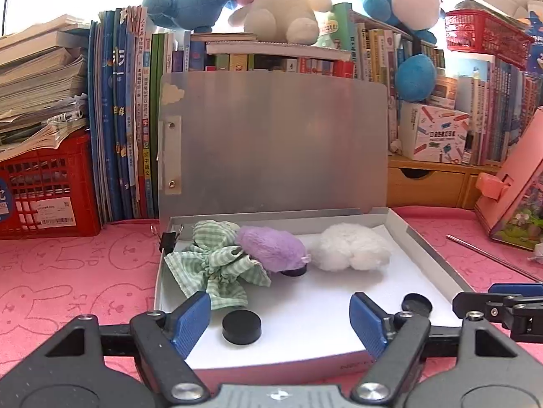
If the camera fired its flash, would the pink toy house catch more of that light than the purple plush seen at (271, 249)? No
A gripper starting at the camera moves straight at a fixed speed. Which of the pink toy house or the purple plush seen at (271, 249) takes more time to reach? The pink toy house
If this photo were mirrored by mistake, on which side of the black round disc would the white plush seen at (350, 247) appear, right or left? Left
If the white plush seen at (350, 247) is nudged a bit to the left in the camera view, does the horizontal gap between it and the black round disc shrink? Yes
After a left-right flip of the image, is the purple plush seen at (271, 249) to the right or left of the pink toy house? Right
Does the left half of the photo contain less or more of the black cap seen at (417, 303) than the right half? Less
